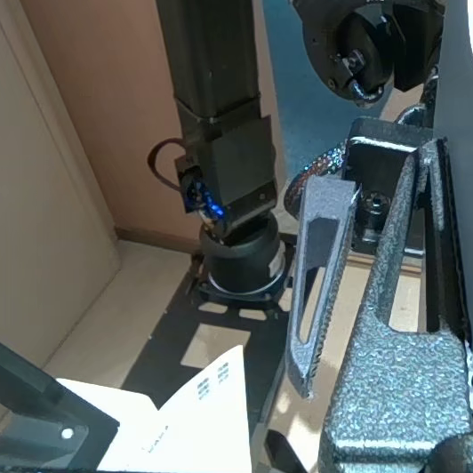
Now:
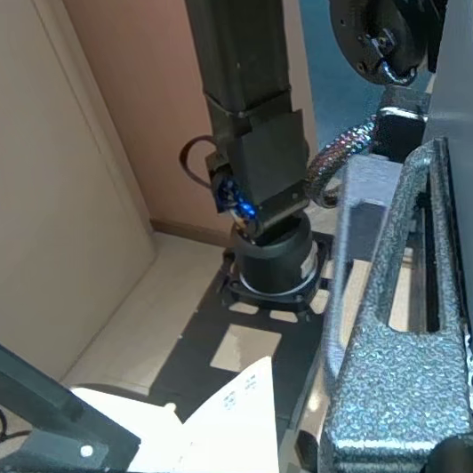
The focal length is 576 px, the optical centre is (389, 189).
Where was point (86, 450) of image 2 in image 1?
[67, 433]
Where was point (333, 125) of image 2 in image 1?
[298, 134]
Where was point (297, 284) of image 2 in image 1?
[265, 283]
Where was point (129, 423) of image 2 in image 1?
[107, 408]
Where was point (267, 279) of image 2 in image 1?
[235, 278]
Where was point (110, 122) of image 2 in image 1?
[74, 129]
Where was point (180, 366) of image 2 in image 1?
[150, 366]
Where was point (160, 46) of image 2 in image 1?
[125, 53]
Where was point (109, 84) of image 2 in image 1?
[73, 91]
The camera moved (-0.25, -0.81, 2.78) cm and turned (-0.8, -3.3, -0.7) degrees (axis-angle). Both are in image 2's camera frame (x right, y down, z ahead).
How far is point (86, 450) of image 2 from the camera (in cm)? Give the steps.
Same point in image 1: (67, 433)
Lens distortion: small
Corrected for the turn = (67, 433) rotated by (0.8, 3.3, 0.7) degrees = (108, 413)
Shift in y = 413 - 450 = -37 px
Pixels from centre = 413 - 189 = 224 px
Depth = (focal length * move down - pixels from centre * move ahead) / shift = (576 * (-0.81) - 224 * 2.78) / (-37) = (-466.56 - 622.72) / (-37) = -1089.28 / (-37) = 29.4 cm
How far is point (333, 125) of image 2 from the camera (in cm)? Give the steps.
Same point in image 1: (298, 134)
Lens distortion: small
Corrected for the turn = (298, 134) rotated by (0.8, 3.3, 0.7) degrees = (332, 125)
Shift in x = 332 - 333 = -1 px, too small to triangulate
Estimated depth: about 178.3 cm
